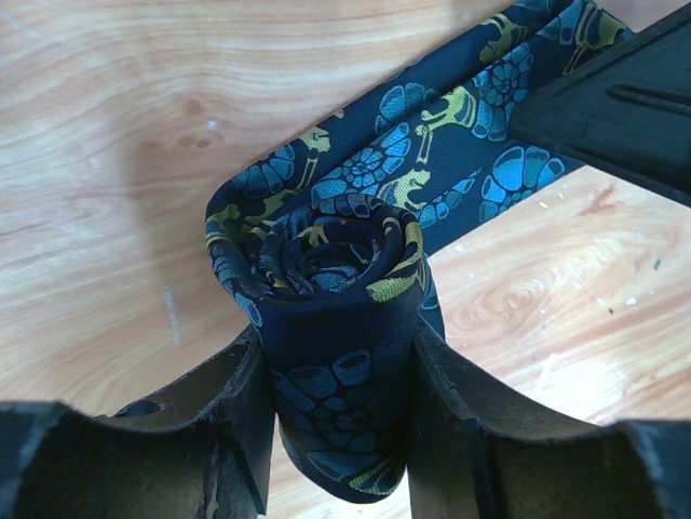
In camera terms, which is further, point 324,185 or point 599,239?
point 599,239

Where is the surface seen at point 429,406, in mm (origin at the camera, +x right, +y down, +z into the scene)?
(16, 28, 89)

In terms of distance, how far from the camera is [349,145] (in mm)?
170

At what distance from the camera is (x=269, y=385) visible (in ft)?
0.36

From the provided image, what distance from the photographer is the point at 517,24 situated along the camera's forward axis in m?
0.18

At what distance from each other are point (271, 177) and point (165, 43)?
5.2 cm

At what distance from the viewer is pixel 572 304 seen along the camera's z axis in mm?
247

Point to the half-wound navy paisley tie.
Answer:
(339, 260)

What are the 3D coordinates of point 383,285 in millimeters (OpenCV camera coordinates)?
(8, 5, 96)

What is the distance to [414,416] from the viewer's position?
106 mm

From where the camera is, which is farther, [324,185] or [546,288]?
[546,288]

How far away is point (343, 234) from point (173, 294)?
75mm

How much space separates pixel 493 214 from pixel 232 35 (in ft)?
0.40

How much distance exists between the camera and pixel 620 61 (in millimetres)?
141

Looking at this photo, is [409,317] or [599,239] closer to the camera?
[409,317]

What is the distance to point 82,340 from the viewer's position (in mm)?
160

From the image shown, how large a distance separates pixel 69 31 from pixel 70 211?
0.173 ft

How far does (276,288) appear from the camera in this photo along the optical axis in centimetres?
10.8
